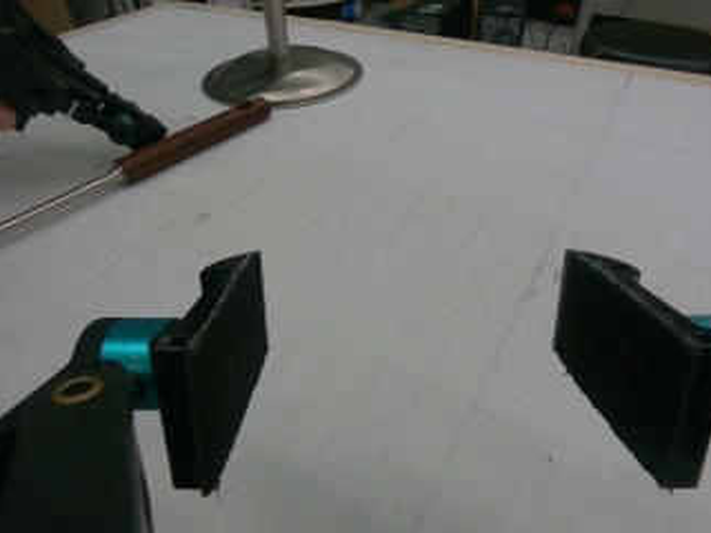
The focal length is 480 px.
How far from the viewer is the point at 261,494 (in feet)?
0.536

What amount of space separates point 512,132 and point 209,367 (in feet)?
1.073

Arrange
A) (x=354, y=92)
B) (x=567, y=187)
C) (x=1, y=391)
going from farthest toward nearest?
(x=354, y=92) → (x=567, y=187) → (x=1, y=391)

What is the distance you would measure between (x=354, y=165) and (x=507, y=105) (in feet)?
0.493

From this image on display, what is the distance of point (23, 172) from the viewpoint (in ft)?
1.100

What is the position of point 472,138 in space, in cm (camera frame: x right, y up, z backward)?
(8.4, 9.2, -34.5)

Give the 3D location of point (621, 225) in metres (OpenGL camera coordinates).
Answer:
(0.146, 0.023, -0.263)

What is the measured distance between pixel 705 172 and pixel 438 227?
0.596ft

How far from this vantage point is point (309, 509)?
0.159m

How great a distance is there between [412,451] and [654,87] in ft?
1.281

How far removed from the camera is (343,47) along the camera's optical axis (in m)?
0.505

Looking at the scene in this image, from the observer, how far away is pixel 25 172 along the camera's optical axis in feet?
1.100

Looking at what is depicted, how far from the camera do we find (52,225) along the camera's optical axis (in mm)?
287

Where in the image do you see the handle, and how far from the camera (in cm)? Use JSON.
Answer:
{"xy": [196, 136], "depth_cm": 33.8}

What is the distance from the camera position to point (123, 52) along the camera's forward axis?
1.725 ft

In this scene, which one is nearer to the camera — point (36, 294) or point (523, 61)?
point (36, 294)

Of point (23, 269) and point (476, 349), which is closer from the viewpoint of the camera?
point (476, 349)

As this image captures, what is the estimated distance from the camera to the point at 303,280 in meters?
0.241
